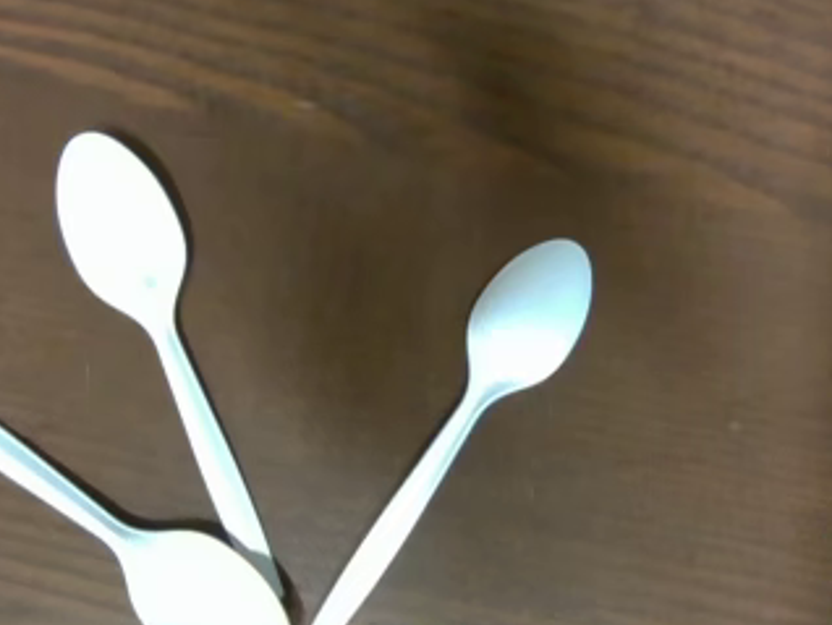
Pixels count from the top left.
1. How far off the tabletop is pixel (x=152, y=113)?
0 mm.
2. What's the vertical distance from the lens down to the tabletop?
298 mm.
